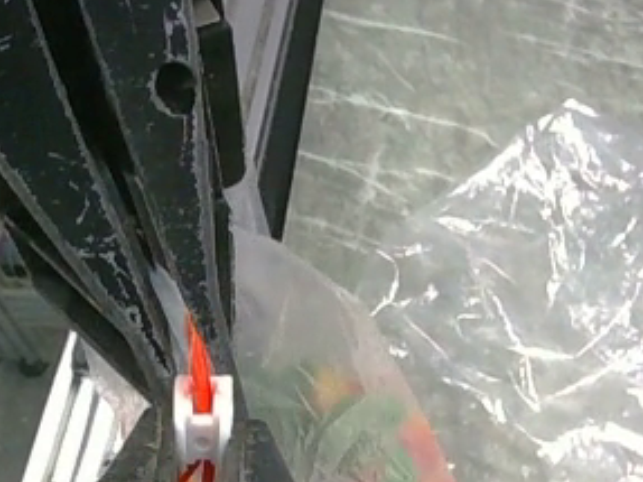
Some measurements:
Distance of the point at [399, 276] from the lens, in centimetres?
=> Roughly 51.8cm from the viewpoint.
Distance of the point at [126, 84] from the lens, in centimetres?
=> Roughly 15.5cm from the viewpoint.
Distance of the point at [48, 447] from the lens, in centimetres?
=> Roughly 47.0cm from the viewpoint.
